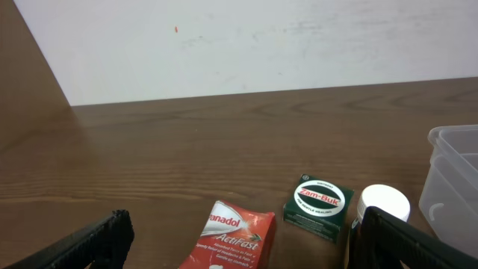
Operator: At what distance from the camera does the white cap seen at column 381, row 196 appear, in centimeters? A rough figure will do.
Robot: around 17 centimeters
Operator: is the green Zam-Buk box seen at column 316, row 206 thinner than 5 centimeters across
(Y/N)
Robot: N
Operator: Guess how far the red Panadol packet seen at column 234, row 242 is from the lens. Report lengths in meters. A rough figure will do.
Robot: around 0.23 meters
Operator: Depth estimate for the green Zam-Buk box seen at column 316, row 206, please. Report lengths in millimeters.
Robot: around 268 millimeters
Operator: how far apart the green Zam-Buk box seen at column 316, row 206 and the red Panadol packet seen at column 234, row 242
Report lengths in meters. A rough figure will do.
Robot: around 0.10 meters
